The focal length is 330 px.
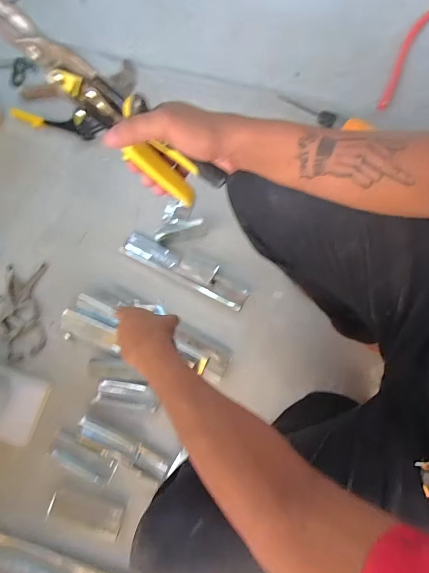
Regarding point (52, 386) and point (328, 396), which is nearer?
point (328, 396)

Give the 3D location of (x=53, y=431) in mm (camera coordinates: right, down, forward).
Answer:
(-321, 291, 717)

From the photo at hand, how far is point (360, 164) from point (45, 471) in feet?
2.545

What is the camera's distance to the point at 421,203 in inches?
12.33

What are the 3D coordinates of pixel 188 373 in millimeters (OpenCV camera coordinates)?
(-27, 97, 382)

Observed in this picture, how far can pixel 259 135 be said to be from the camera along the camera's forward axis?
0.303 m

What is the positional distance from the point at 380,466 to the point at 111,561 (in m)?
0.554

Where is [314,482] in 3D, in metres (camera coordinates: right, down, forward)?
(0.074, 0.142, 0.242)

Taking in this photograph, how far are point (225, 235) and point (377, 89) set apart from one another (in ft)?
1.849

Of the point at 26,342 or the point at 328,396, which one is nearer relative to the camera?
the point at 328,396

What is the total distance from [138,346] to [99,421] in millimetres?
368

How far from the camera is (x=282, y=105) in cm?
78.3

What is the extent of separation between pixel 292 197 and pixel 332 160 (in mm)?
57

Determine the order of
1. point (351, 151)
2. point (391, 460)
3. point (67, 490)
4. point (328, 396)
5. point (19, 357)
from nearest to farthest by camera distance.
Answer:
point (351, 151), point (391, 460), point (328, 396), point (67, 490), point (19, 357)

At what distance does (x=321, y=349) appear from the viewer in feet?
2.232

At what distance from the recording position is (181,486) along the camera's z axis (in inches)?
12.59

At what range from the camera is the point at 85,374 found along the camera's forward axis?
733mm

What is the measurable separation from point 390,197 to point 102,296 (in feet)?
1.985

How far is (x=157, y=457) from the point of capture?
2.199ft

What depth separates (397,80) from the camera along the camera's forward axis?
785mm

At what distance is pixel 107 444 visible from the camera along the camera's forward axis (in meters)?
0.680

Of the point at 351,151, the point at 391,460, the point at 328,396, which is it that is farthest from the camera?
the point at 328,396

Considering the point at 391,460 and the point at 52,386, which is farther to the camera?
the point at 52,386
